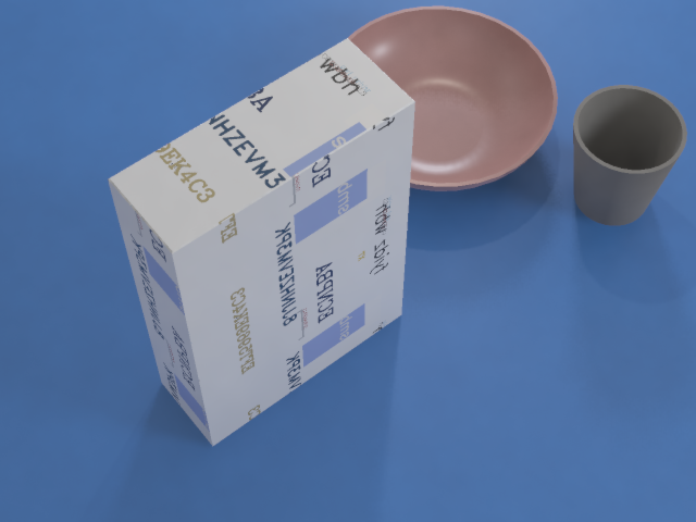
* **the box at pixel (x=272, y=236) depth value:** 683 mm
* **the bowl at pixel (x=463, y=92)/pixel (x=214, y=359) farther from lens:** the bowl at pixel (x=463, y=92)
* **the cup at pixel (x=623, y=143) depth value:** 915 mm
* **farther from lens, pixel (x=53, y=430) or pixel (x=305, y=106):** pixel (x=53, y=430)
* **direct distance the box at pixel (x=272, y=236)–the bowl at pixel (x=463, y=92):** 334 mm
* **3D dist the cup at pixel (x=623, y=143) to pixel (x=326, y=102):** 312 mm
